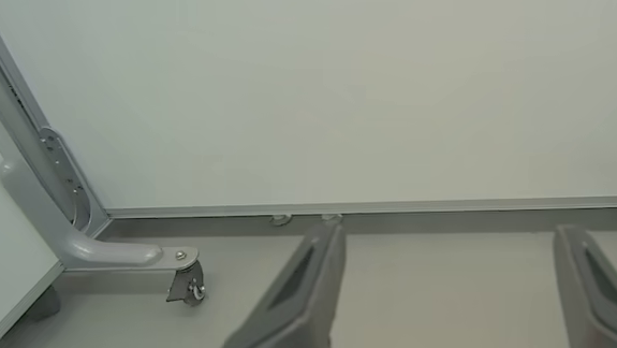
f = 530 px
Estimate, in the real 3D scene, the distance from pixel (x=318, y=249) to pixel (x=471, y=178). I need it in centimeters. Approx. 73 centimeters.
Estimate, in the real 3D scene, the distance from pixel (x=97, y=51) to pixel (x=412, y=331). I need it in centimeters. Approx. 62 centimeters.
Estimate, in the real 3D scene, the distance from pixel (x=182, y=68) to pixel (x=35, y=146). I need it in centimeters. Approx. 31 centimeters.
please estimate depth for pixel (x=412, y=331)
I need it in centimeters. Approx. 73 centimeters.
